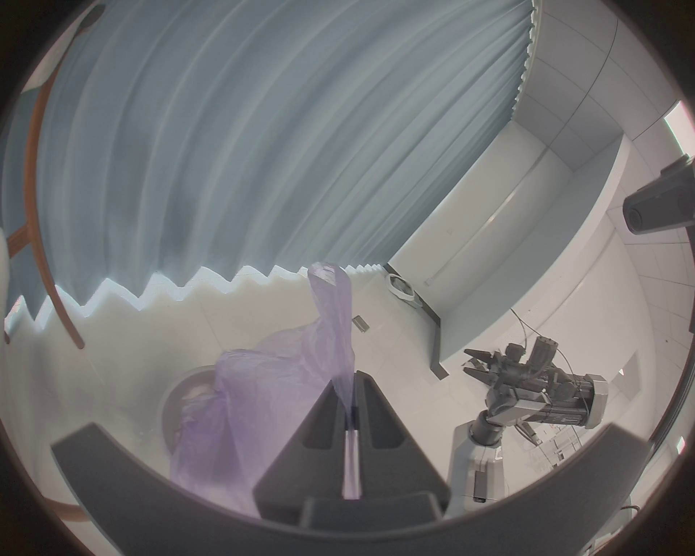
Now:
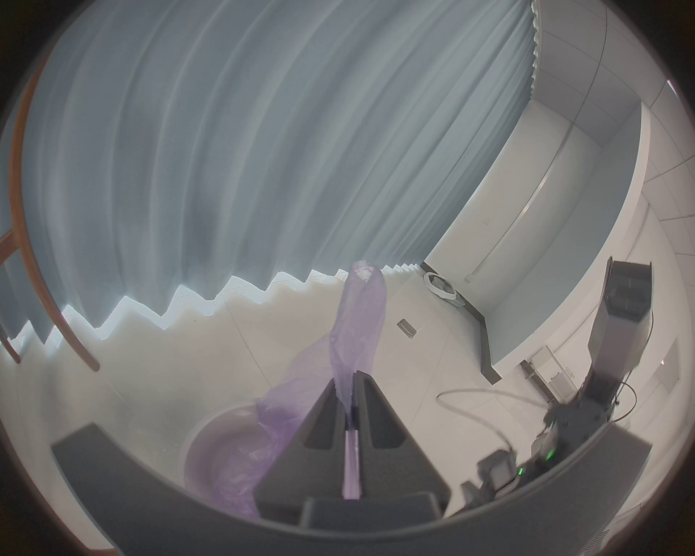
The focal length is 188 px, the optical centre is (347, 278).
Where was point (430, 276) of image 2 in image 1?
[392, 277]
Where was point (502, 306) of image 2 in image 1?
[458, 310]
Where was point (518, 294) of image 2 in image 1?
[473, 299]
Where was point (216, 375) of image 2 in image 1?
[185, 354]
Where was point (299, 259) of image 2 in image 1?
[263, 256]
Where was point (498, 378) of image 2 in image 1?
[446, 374]
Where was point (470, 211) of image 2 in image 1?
[435, 220]
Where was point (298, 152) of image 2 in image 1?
[267, 165]
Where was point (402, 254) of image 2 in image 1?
[365, 255]
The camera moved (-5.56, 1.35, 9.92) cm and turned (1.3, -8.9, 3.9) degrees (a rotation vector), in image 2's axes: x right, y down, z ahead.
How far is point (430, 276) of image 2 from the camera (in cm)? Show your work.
Same point in image 1: (392, 277)
Lens distortion: small
Corrected for the turn = (392, 277) rotated by (-1.3, 8.9, -3.9) degrees = (424, 277)
Parallax in x = 424 - 430 = -6 px, too small to triangulate
Depth ~ 193.5 cm
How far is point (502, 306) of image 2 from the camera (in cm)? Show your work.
Same point in image 1: (458, 310)
Lens distortion: too large to triangulate
Depth ~ 163.0 cm
